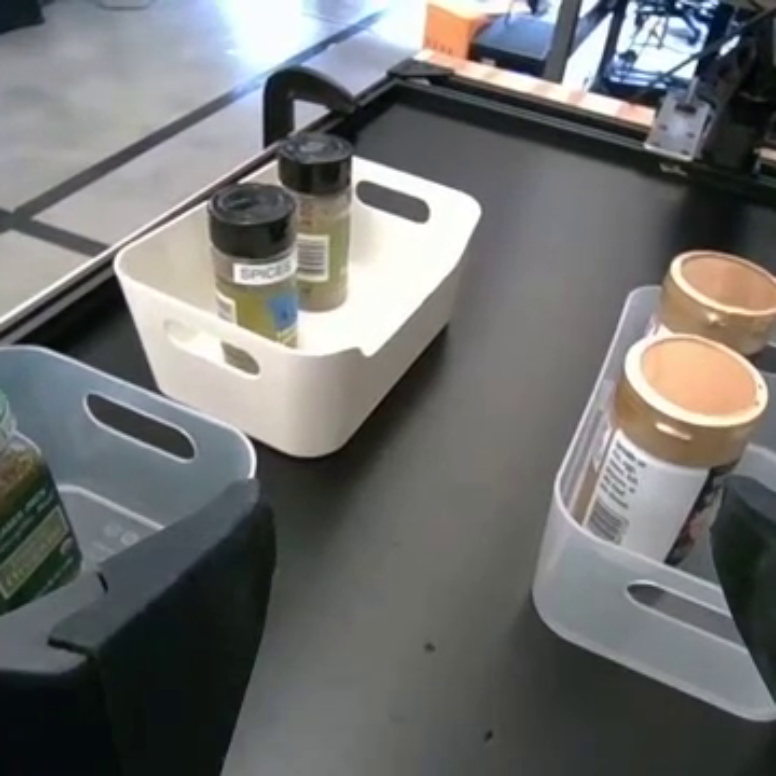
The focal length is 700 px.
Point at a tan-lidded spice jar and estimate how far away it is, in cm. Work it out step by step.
Location: (688, 406)
Edges: (603, 417), (731, 469)
Size in the image = sqrt((731 - 603)^2 + (469 - 417)^2) = 138 px
Actual size: about 5.6 cm
Distance = focal length * actual size / size in the image = 700 * 5.6 / 138 = 28.4 cm
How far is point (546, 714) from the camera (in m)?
0.299
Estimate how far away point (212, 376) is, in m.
0.367
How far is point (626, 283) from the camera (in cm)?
56.5
